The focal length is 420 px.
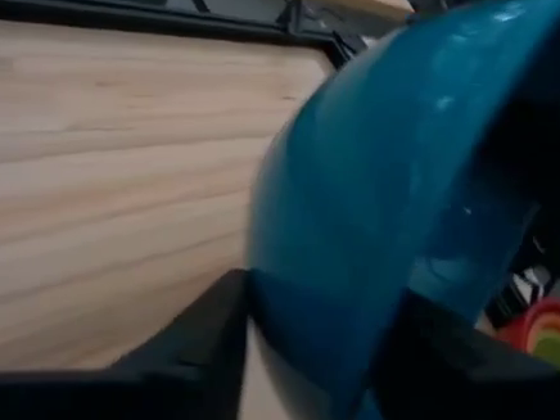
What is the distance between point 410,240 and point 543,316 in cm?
44.6

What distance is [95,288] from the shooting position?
10.95 inches

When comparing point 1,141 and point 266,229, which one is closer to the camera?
point 266,229

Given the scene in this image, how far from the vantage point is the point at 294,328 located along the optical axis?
0.270 ft

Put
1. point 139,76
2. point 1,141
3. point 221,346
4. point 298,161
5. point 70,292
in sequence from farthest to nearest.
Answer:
1. point 139,76
2. point 1,141
3. point 70,292
4. point 298,161
5. point 221,346

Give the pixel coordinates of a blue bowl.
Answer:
(370, 235)

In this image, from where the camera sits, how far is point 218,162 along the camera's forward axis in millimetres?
403

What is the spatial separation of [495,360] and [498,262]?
0.119 meters

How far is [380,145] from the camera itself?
0.242 feet

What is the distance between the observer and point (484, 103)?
0.219 ft

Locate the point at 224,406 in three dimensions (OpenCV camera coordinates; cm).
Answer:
(-1.0, 3.5, 7.3)

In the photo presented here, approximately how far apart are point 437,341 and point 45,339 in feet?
0.826

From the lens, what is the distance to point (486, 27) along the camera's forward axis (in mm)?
75

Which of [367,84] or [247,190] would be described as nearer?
[367,84]

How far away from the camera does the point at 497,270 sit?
0.167 meters

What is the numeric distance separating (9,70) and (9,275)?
0.564 feet

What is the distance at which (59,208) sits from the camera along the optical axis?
0.291m

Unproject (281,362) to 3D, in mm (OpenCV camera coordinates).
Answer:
(0, 32, 88)
